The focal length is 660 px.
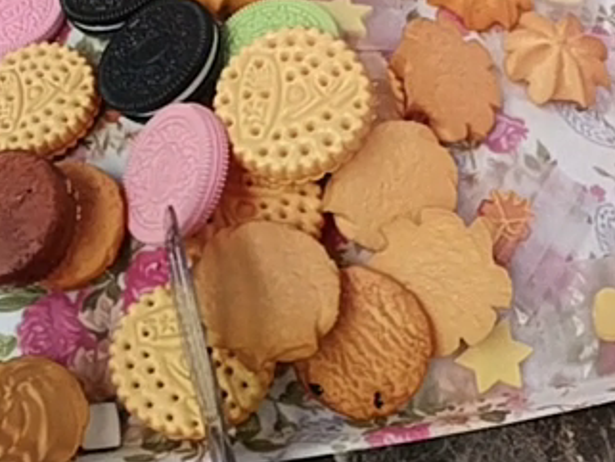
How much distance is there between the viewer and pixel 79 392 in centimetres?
17.7

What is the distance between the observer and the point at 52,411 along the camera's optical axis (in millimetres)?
167

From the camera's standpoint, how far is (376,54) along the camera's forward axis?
217 mm

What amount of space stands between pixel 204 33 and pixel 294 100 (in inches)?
1.63

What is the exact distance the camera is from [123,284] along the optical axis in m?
0.199

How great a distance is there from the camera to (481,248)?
0.179 meters

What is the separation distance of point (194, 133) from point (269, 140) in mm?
22

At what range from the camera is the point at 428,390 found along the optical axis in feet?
0.619

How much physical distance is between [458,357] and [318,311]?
0.161 ft

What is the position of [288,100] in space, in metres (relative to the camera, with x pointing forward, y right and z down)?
(0.188, -0.005, -0.038)

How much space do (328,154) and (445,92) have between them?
0.179ft

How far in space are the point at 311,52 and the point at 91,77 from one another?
0.079 metres

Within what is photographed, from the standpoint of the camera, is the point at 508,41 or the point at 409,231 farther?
the point at 508,41

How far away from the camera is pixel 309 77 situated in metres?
0.188

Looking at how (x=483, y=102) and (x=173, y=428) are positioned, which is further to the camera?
(x=483, y=102)

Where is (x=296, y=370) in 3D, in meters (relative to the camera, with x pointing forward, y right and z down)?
(0.185, -0.003, 0.040)

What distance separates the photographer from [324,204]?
19.6 centimetres

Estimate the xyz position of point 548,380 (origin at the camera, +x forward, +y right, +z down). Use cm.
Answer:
(19.1, 7.5, 4.4)

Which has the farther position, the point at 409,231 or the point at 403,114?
the point at 403,114

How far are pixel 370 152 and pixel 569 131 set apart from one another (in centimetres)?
8.6

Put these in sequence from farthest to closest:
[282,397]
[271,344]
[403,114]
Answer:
[403,114]
[282,397]
[271,344]

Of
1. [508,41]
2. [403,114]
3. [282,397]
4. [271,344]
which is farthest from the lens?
[508,41]

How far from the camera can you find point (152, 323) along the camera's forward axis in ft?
0.601
